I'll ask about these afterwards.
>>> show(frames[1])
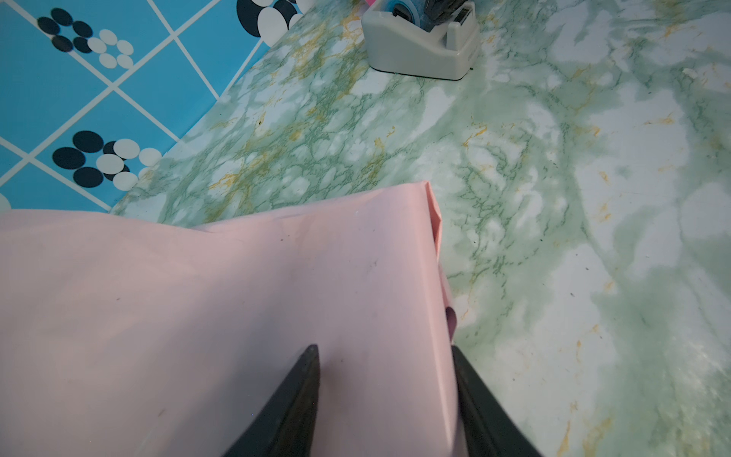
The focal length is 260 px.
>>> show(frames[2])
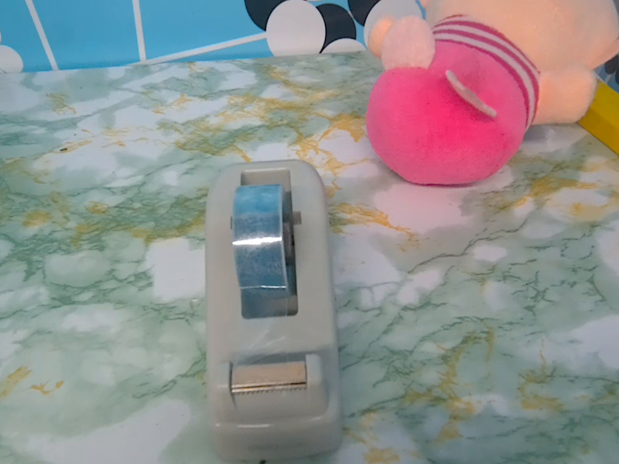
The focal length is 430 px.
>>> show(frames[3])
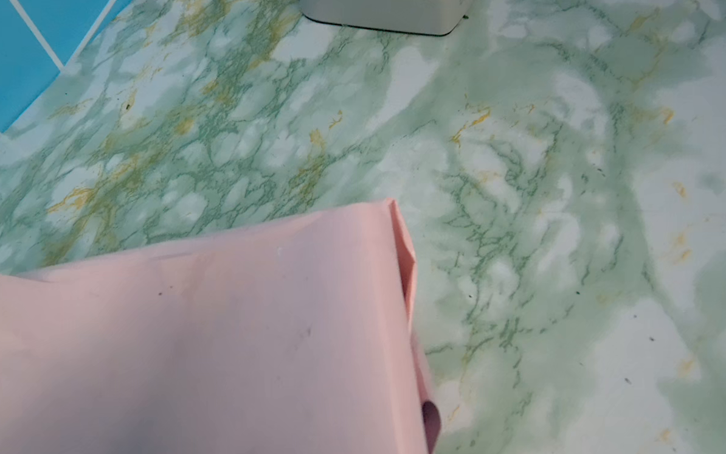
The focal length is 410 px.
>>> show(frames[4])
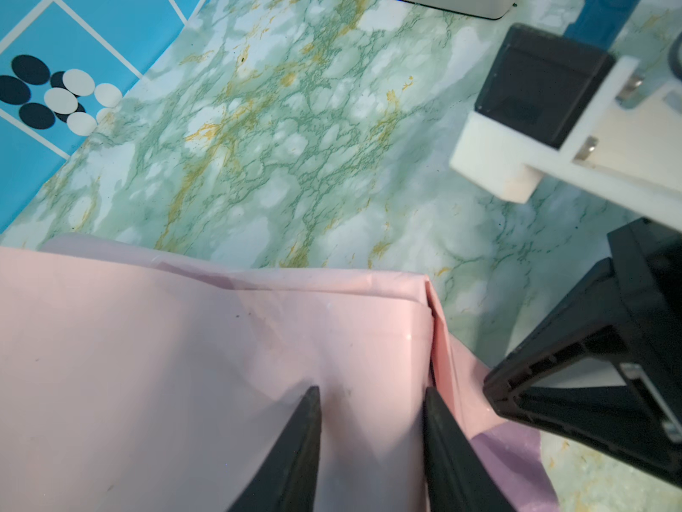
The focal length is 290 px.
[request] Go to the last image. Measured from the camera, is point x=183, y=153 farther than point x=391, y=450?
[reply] Yes.
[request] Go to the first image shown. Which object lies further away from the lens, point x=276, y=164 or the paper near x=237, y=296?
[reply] Point x=276, y=164 is farther.
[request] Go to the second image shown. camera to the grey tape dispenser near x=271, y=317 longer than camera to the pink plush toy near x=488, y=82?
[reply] No.
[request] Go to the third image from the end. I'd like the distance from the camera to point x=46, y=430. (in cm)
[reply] The depth is 17.1 centimeters.
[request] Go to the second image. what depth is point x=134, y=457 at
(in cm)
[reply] I'd estimate 16.3 centimeters.
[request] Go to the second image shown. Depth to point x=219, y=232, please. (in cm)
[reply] Estimated at 17.9 centimeters.
